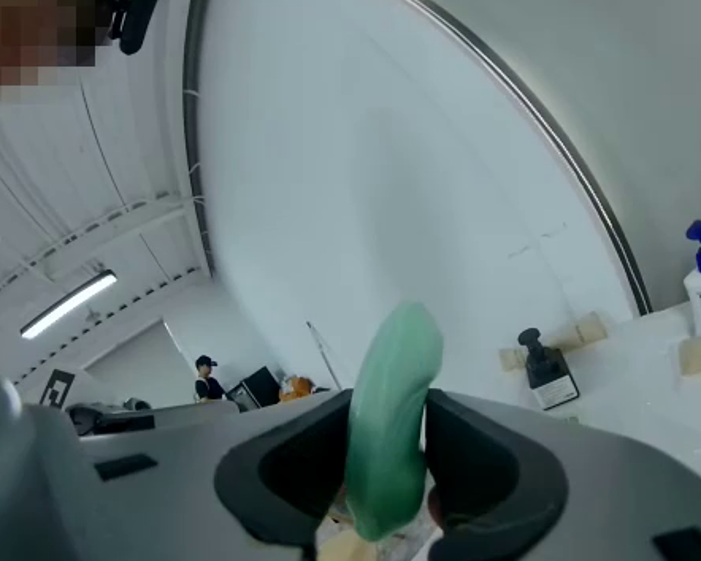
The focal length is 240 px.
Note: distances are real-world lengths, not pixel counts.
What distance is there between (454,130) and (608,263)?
319mm

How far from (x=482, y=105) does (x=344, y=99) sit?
31.4cm

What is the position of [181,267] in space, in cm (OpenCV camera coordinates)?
(-265.6, -20.5, 349.8)

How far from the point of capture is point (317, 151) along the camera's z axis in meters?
0.61

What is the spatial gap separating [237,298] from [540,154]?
3.52 m

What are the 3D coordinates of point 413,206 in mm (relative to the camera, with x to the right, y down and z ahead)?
(124, -151, 464)

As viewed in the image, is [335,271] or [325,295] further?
[325,295]

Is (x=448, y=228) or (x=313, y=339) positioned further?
(x=313, y=339)

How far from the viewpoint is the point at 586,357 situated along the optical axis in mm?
272

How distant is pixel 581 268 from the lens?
0.26 m

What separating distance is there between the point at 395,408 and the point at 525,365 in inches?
15.36

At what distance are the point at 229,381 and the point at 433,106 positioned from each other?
3901mm

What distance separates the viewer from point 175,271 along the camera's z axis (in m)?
3.48

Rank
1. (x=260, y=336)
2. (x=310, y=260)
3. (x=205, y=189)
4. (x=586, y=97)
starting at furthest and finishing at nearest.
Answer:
(x=260, y=336) > (x=205, y=189) > (x=310, y=260) > (x=586, y=97)

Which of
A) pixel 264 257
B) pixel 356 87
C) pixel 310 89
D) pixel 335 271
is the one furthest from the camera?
pixel 264 257

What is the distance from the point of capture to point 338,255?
0.77 meters

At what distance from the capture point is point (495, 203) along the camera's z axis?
0.33 metres

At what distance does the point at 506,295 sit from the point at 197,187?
266.0 cm

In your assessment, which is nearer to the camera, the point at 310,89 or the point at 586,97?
the point at 586,97

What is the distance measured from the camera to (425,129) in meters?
0.36

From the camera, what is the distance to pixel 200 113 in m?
1.30

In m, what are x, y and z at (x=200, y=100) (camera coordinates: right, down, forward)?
(-0.984, -1.108, 1.222)

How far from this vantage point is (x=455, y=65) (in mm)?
271
